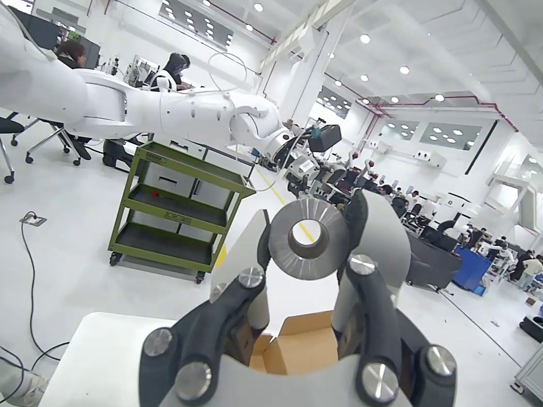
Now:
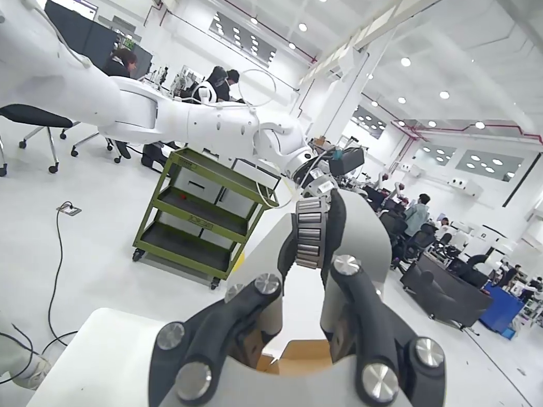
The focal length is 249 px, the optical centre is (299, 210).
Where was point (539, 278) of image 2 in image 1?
[503, 237]
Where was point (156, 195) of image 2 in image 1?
[126, 194]
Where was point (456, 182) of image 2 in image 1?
[421, 154]
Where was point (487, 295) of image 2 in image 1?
[457, 258]
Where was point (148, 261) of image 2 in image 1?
[127, 264]
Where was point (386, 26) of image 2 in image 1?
[343, 3]
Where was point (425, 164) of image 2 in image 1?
[391, 140]
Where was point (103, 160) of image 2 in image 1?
[61, 164]
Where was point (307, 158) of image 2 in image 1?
[285, 139]
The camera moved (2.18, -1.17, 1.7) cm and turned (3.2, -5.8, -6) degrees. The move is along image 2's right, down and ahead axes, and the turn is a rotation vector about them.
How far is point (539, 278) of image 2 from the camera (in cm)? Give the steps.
In image 1: (503, 237)
Lens distortion: too large to triangulate
Estimated depth ≈ 493.2 cm
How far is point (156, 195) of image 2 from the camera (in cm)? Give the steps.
In image 1: (126, 194)
Lens distortion: small
Corrected for the turn = (126, 194) rotated by (-3.2, 5.8, 6) degrees = (163, 193)
Disparity in x = 163 - 156 = 7 px, too small to triangulate
Estimated depth ≈ 145.2 cm
